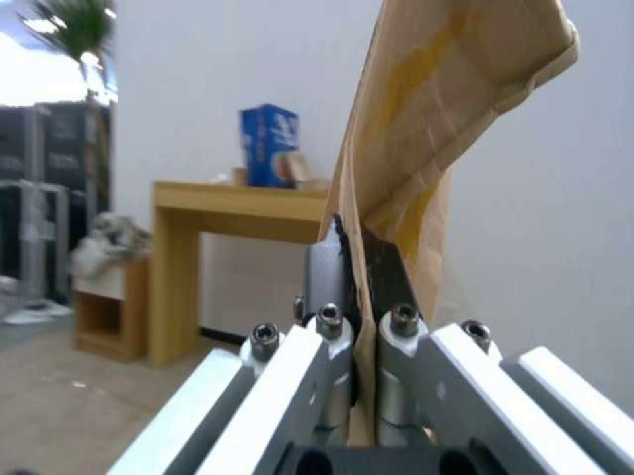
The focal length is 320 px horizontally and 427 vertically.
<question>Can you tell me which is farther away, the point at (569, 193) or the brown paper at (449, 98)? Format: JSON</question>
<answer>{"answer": "point at (569, 193)"}</answer>
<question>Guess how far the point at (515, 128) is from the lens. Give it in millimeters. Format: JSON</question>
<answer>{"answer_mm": 1639}</answer>
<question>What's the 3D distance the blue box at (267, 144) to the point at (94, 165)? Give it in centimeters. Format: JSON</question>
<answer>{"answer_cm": 229.3}</answer>
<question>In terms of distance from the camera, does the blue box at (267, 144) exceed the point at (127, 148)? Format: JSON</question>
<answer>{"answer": false}</answer>
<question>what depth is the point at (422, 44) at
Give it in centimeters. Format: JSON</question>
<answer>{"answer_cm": 14.8}</answer>
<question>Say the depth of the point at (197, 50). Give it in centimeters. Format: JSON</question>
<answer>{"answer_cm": 221.1}</answer>
